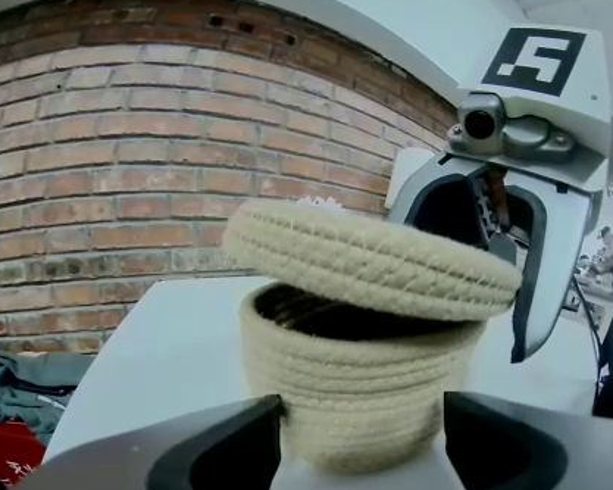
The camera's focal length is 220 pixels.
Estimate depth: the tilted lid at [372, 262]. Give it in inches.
2.7 in.
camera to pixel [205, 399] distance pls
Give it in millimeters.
156 mm.
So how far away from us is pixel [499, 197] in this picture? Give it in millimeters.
128 mm.
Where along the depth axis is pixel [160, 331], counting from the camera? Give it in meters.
0.263 m.
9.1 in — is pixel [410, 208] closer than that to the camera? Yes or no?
Yes.
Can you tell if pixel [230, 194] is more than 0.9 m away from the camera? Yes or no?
No.
